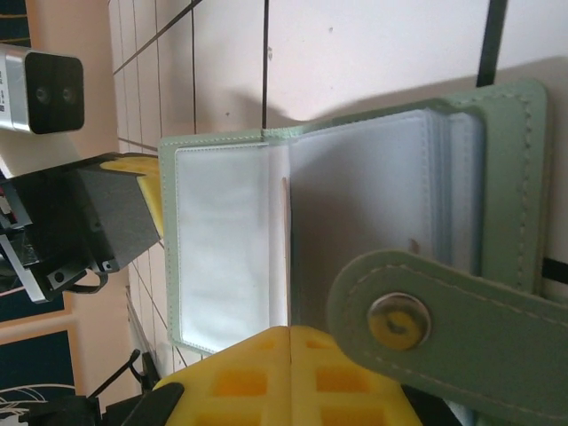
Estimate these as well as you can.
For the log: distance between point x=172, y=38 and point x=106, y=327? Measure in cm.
63.2 centimeters
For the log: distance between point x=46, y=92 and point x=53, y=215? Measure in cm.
6.6 centimeters
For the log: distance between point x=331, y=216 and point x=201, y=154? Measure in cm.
6.8 centimeters
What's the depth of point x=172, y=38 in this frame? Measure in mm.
268 millimeters
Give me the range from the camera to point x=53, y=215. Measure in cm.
18.5 centimeters
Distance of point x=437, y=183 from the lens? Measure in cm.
8.1 centimeters
